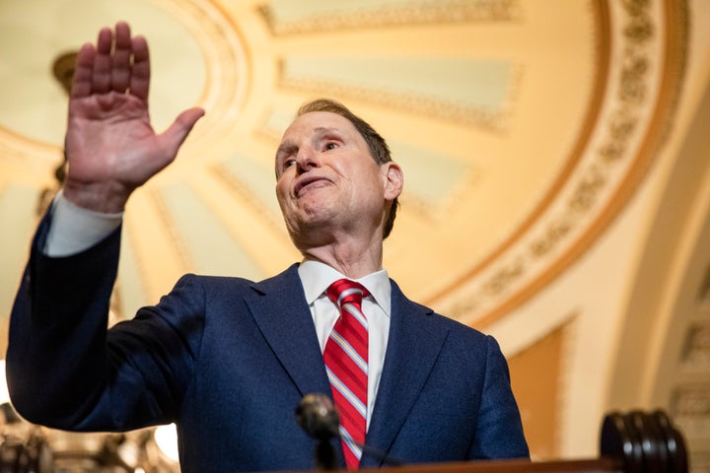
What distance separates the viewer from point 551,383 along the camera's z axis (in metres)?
6.89

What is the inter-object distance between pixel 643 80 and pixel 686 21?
0.47m

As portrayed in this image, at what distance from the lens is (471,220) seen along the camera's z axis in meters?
6.95

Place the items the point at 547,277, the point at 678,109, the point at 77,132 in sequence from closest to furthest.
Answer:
1. the point at 77,132
2. the point at 678,109
3. the point at 547,277

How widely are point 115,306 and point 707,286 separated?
142 inches

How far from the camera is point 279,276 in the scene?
1.91 metres

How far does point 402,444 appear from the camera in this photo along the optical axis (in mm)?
1634

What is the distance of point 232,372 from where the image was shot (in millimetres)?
1651

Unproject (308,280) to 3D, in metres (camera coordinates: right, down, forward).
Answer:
(-0.09, 0.08, 1.92)

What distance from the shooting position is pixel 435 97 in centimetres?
655

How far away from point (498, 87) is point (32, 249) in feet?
17.1

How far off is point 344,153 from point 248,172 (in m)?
5.25

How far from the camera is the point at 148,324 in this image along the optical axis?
166 centimetres

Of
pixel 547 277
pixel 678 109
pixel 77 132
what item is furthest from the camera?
pixel 547 277

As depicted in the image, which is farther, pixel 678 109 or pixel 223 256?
pixel 223 256

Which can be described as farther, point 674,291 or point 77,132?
point 674,291

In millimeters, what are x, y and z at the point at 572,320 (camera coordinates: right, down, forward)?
(1484, 575, 6891)

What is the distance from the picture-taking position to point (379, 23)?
239 inches

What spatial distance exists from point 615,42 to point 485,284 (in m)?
2.04

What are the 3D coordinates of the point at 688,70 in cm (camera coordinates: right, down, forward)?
(185, -92, 561)

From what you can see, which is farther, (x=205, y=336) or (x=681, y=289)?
(x=681, y=289)

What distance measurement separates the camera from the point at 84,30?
6137mm

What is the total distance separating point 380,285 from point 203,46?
4.64 m
